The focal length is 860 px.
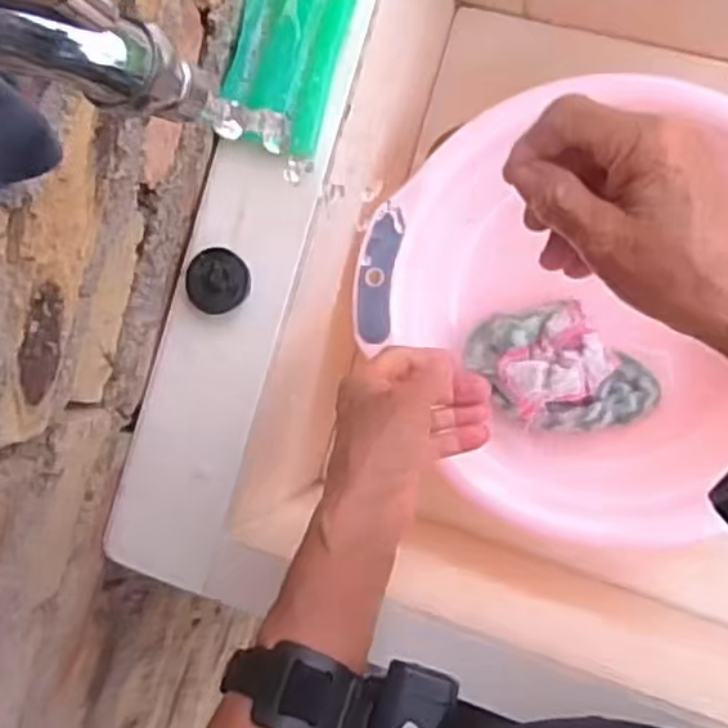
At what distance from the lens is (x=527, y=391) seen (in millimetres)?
576

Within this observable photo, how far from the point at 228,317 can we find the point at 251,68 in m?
0.142

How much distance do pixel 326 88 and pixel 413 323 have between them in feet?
0.609

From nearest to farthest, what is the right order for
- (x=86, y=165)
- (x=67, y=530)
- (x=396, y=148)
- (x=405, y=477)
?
(x=86, y=165)
(x=405, y=477)
(x=67, y=530)
(x=396, y=148)

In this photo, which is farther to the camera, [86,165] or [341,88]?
[341,88]

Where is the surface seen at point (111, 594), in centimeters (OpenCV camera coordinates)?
(-17.1, 15.5, 58.8)

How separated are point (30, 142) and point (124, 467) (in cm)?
31.2

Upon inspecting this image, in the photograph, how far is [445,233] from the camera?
1.954 ft

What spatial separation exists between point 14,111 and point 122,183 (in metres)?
0.189

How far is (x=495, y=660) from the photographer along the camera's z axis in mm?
474

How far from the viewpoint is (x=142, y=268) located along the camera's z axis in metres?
0.466

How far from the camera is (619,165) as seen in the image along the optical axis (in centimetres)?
31.9

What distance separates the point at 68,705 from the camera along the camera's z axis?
554 mm

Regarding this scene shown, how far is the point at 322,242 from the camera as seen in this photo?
1.698 ft

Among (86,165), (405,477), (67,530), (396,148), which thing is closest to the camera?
(86,165)

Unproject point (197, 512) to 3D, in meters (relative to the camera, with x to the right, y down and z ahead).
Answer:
(-0.097, 0.086, 0.504)

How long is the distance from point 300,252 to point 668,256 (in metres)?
0.235

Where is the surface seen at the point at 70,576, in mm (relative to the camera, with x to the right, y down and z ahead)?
(-168, 121, 495)

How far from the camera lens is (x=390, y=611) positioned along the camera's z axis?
48.6cm

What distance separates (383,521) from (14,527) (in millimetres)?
178

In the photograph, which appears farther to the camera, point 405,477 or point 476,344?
point 476,344

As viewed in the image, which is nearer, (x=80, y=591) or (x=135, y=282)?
(x=135, y=282)

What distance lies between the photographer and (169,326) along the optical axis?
50.3 cm
